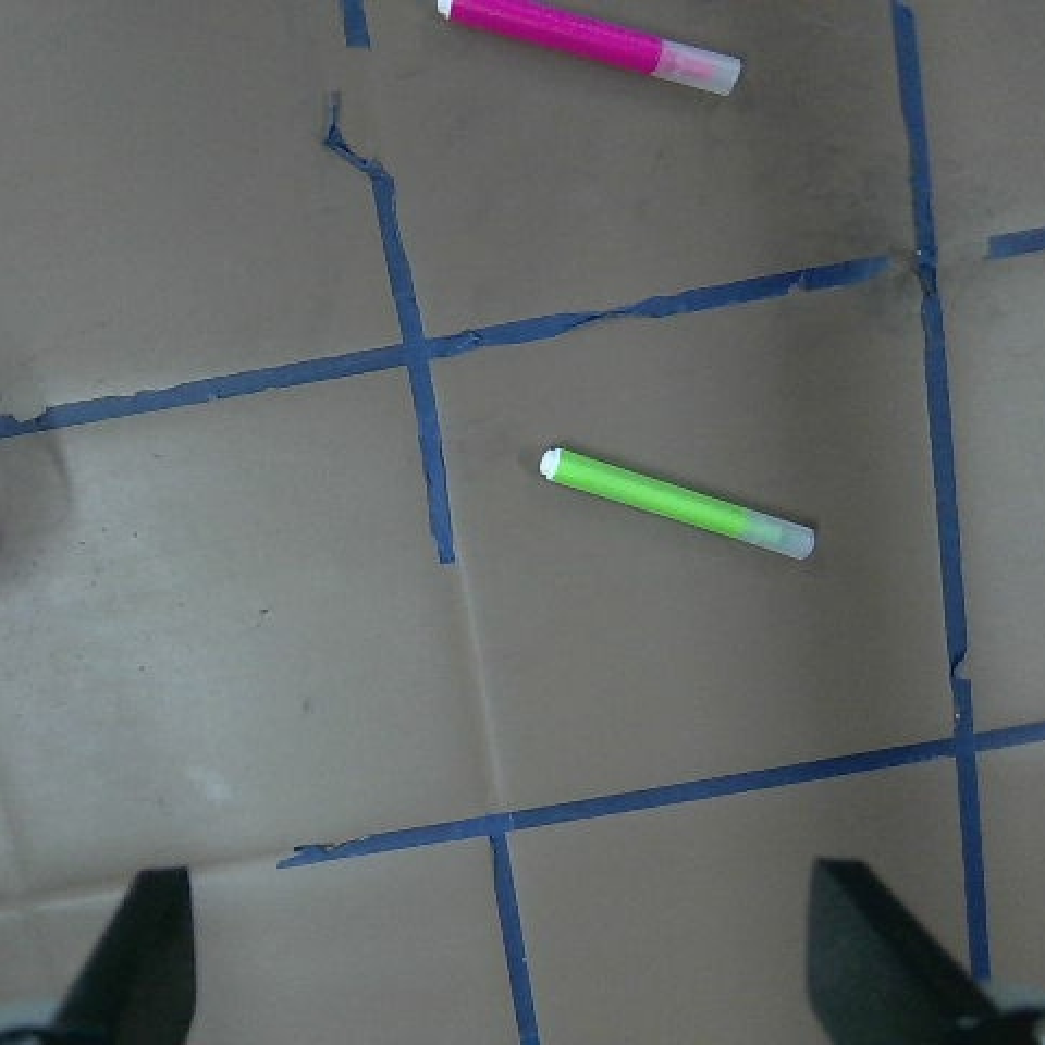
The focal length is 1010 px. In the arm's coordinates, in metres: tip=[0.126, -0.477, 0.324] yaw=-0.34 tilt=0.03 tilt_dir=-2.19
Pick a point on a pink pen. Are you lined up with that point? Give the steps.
Pink pen: at (708, 66)
Where the gripper would land: (453, 561)
Error right in the image ≈ 0.113 m
Error up in the image ≈ 0.219 m
Image right, in the arm's axes = (cos(yaw), sin(yaw)) = (cos(-0.34), sin(-0.34)) = (0.943, -0.333)
Image up, in the arm's axes = (-sin(yaw), cos(yaw)) = (0.333, 0.943)
Move = error right · image right + error up · image up = 0.113 · (0.943, -0.333) + 0.219 · (0.333, 0.943) = (0.179, 0.169) m
New position = tip + move = (0.126, -0.477) + (0.179, 0.169) = (0.305, -0.308) m
Distance to move = √(0.179² + 0.169²) = 0.246 m
Lined up (within 0.02 m)? 0.246 ≥ 0.02, so no
